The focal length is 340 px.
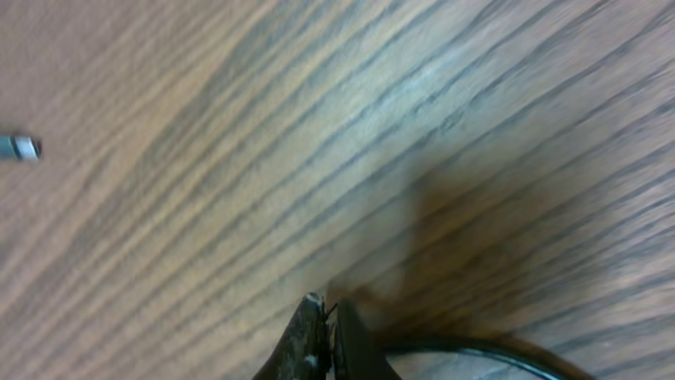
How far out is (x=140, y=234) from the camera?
0.445 feet

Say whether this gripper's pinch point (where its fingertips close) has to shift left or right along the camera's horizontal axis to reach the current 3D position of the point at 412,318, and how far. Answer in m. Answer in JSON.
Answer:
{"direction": "right", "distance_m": 0.025}

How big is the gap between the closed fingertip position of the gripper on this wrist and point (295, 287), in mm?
26

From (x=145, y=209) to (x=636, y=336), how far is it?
0.537 feet

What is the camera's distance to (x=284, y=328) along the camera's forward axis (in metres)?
0.119

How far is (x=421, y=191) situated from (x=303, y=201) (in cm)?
3.9

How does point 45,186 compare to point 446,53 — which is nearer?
point 446,53

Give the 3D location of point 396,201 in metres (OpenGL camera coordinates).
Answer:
(0.019, -0.004, -0.106)

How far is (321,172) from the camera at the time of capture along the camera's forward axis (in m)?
0.113

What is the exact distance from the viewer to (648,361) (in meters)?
0.089

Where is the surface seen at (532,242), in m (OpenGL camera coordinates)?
(0.056, -0.015, -0.096)

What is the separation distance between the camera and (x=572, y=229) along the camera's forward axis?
0.093 m

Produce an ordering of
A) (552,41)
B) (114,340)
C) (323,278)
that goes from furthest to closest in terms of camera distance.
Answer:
(114,340)
(323,278)
(552,41)

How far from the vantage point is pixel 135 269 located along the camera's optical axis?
0.137 meters

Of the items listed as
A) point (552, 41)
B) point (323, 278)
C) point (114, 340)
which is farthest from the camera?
point (114, 340)

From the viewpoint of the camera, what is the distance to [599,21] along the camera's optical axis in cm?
8.9

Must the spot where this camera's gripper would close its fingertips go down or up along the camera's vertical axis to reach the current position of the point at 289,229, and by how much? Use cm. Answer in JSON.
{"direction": "up", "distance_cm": 2.1}

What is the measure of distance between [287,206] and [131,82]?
0.271 feet

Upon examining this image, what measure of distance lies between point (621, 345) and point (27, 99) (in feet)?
0.778

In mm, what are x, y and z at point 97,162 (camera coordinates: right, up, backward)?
(-99, 11, -141)

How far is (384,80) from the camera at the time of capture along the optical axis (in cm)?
10.6

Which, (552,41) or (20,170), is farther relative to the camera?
(20,170)

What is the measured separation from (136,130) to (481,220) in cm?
13.0

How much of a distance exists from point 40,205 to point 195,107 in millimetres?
92

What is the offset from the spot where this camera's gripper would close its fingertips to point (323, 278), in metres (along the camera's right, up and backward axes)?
(-0.004, 0.005, -0.019)

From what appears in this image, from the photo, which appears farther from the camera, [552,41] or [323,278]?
[323,278]

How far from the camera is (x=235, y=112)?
0.121 m
